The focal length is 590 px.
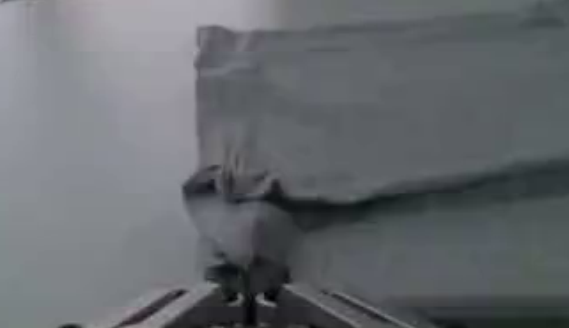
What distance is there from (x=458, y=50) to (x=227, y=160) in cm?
20.6

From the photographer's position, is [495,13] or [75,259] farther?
[495,13]

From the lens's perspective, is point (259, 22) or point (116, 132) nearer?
point (116, 132)

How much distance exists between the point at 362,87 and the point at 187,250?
0.174 meters

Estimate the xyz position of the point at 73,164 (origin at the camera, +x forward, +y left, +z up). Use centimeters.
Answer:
(33.9, 12.7, 0.0)

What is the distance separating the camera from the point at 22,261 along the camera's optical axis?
26.6 centimetres

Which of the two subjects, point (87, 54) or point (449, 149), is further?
point (87, 54)

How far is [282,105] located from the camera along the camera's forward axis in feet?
1.217

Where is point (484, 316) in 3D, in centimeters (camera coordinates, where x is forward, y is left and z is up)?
(22.3, -7.0, -5.4)

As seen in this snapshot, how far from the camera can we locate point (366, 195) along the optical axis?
27.4 cm

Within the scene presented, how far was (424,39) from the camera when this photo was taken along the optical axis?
0.455 m

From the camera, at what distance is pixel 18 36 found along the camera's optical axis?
542mm

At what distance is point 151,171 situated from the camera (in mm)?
328

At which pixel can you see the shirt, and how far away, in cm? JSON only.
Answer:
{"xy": [474, 123], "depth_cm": 33.8}

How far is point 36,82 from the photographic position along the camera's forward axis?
446 mm

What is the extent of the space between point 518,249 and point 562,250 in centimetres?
1.6

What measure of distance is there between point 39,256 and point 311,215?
0.129 metres

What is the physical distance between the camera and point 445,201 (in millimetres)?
275
